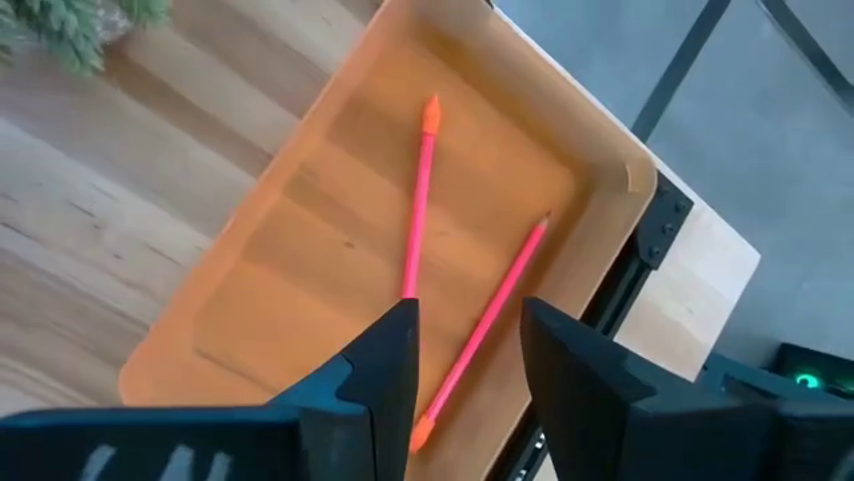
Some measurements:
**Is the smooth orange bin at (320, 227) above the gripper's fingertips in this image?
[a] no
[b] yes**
b

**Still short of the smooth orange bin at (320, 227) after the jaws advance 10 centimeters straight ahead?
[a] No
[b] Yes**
b

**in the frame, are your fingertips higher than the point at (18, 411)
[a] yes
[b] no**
a

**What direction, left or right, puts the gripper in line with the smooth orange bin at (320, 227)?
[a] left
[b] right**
a

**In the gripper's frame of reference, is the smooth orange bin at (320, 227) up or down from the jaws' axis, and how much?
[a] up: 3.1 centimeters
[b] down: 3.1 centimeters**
b

